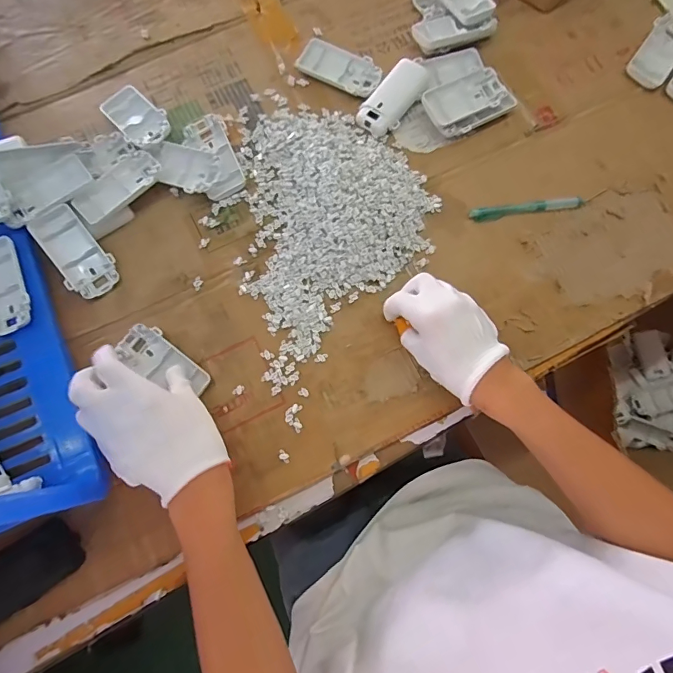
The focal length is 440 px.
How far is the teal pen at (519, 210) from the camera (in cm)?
49.2
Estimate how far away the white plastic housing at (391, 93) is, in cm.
51.0
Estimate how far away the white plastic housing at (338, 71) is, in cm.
52.1
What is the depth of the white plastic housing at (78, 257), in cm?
45.7
